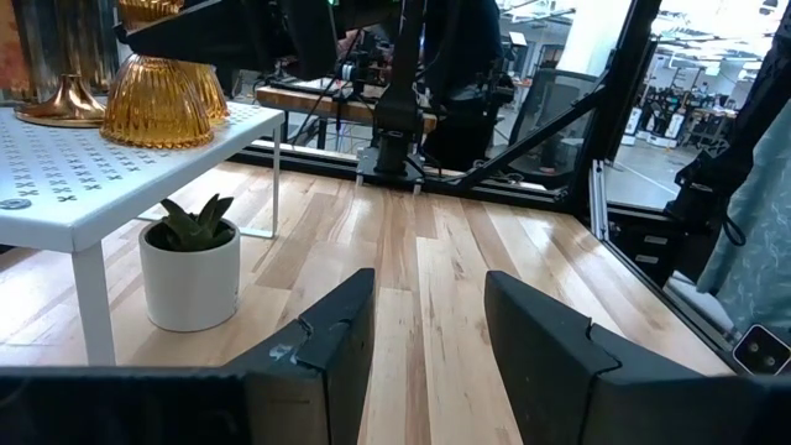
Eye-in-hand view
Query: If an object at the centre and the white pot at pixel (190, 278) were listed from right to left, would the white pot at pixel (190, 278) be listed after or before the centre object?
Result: after
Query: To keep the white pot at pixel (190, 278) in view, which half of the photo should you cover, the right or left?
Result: right
